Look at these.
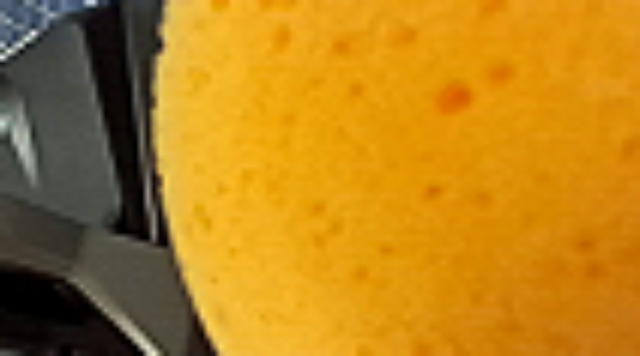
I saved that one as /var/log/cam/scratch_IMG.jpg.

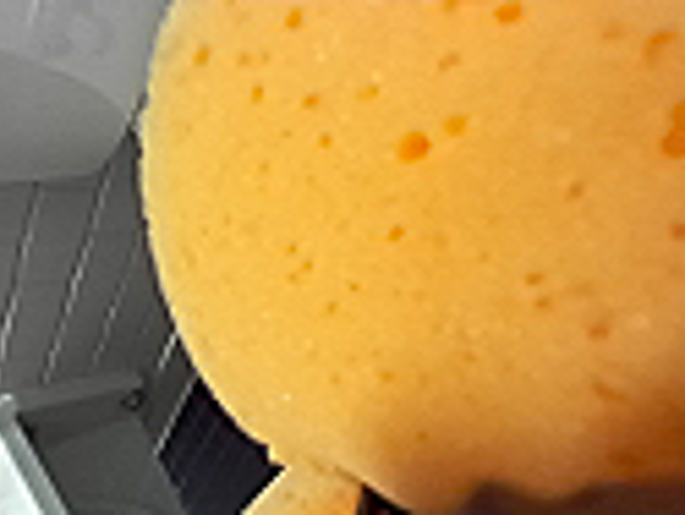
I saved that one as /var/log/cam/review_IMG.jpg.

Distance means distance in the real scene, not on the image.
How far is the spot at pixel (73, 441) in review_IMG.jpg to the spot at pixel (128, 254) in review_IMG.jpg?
15.8 in
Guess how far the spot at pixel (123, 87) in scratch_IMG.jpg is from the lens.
20.3 in
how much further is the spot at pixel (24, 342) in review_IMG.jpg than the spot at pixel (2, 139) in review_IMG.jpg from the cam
12.9 in
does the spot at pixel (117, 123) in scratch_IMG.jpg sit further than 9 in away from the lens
Yes
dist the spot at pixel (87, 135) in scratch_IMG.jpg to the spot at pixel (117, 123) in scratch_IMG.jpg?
1.2 in
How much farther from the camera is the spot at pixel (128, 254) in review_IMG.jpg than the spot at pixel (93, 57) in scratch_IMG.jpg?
9.7 in
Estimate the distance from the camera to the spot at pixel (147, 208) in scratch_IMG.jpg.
20.0 in
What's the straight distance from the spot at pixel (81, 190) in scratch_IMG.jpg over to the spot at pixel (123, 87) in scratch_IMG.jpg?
4.2 in
